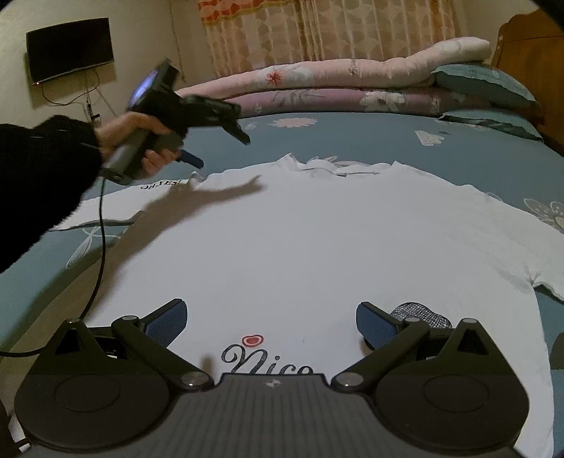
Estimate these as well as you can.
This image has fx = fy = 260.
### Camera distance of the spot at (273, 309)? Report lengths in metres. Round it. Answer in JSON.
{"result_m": 0.19}

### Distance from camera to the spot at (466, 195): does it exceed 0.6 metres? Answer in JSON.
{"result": false}

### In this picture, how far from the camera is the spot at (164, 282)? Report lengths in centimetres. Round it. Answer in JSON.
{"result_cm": 23}

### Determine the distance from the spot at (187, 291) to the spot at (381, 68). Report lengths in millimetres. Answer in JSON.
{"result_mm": 941}

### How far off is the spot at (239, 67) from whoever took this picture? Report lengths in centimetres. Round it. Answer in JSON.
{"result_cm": 222}

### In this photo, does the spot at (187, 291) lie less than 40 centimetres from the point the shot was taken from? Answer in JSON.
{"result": true}

